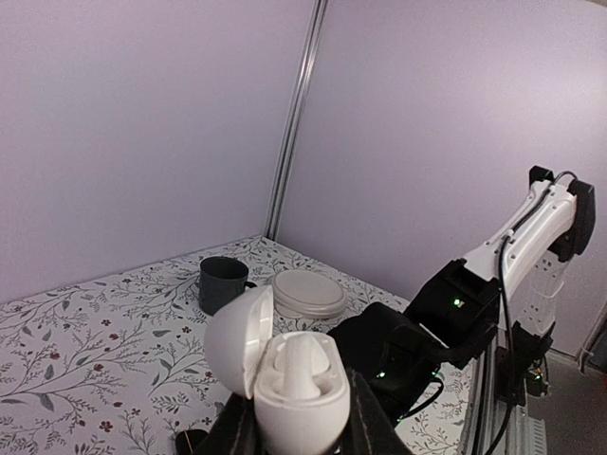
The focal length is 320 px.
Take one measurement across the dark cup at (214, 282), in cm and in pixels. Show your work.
Physical span ≈ 10.6 cm
Edge pixels: (198, 294), (243, 262)
Span in the image = √((243 − 198)² + (294 − 262)²) = 55 px
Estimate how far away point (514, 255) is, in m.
0.28
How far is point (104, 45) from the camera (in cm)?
43.1
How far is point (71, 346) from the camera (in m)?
0.38
